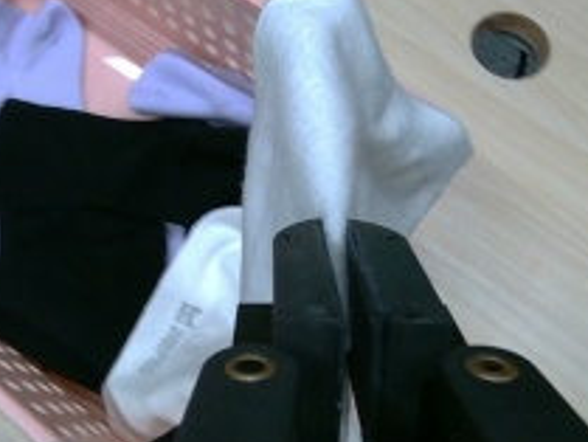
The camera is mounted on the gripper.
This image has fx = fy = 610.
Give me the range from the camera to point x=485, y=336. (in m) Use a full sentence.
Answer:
In camera coordinates, point x=485, y=336 has a depth of 0.323 m.
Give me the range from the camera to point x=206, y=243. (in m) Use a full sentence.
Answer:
In camera coordinates, point x=206, y=243 has a depth of 0.314 m.
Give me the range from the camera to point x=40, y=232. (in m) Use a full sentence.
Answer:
In camera coordinates, point x=40, y=232 has a depth of 0.306 m.
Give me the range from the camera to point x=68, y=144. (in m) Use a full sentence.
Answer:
In camera coordinates, point x=68, y=144 has a depth of 0.341 m.
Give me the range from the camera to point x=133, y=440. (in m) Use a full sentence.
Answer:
In camera coordinates, point x=133, y=440 has a depth of 0.274 m.
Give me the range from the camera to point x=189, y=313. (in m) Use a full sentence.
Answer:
In camera coordinates, point x=189, y=313 has a depth of 0.303 m.
